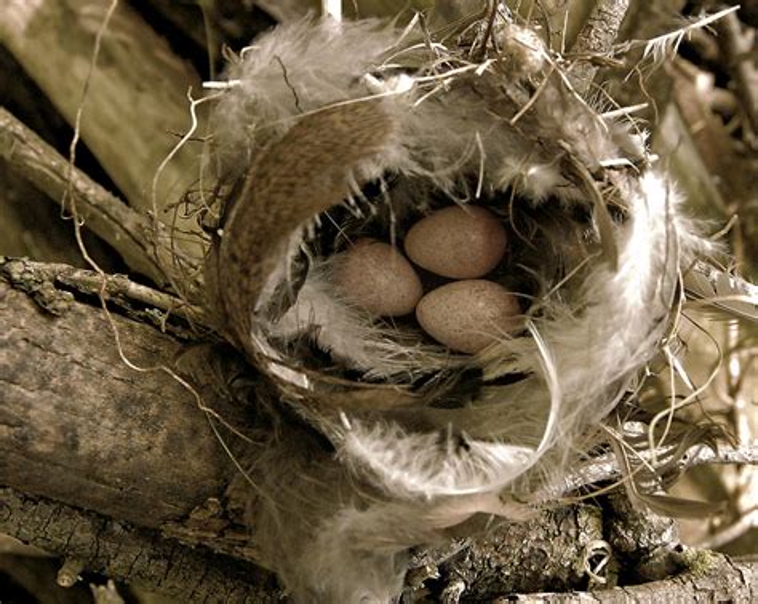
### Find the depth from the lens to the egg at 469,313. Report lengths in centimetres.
Approximately 22.9 cm

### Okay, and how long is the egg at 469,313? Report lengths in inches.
Approximately 0.7 in

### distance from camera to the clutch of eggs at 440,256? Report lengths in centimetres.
Approximately 23.4 cm

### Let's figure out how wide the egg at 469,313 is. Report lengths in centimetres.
Approximately 1.2 cm

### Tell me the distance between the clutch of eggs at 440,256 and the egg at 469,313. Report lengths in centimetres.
Approximately 1.1 cm

